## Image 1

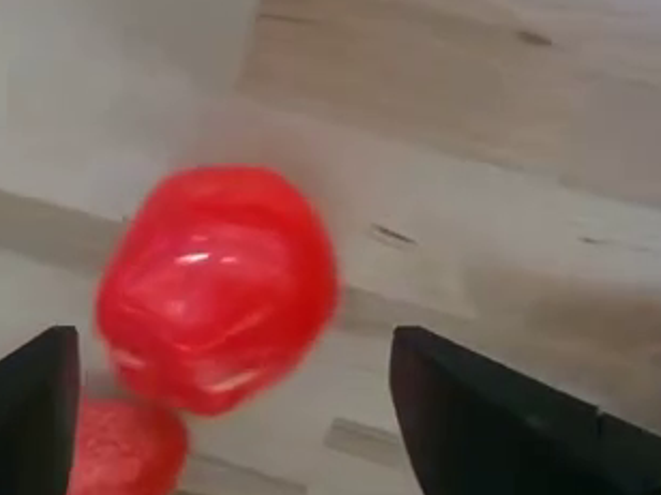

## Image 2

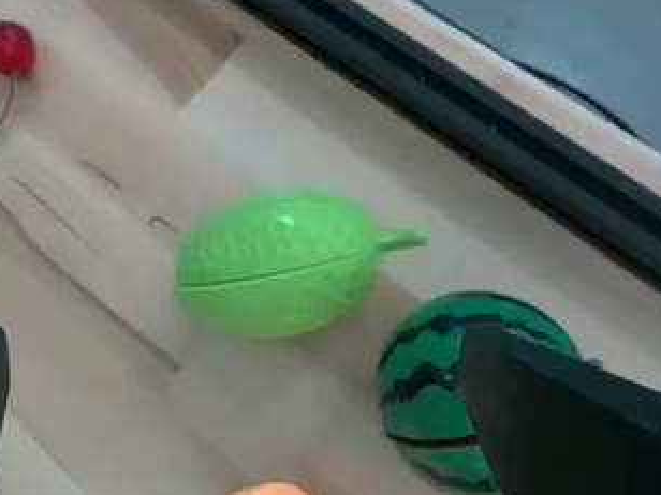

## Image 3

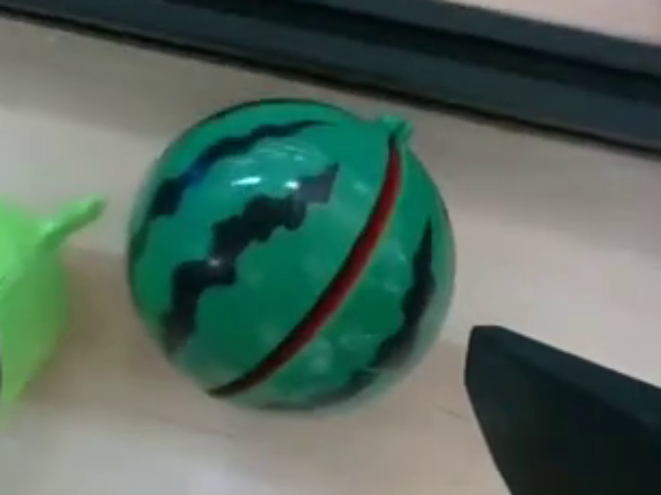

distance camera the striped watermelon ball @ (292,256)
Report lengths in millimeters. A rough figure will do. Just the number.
126
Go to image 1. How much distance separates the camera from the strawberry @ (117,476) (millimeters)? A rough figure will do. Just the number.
187
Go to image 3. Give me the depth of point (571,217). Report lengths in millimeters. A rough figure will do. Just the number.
177
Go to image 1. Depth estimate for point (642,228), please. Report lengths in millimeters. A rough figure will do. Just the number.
201
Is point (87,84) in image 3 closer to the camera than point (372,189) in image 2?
yep
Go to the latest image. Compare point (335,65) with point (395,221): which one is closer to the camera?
point (395,221)
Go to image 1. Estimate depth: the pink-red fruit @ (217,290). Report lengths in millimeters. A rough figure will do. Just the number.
151
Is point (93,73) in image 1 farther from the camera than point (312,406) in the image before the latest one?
nope
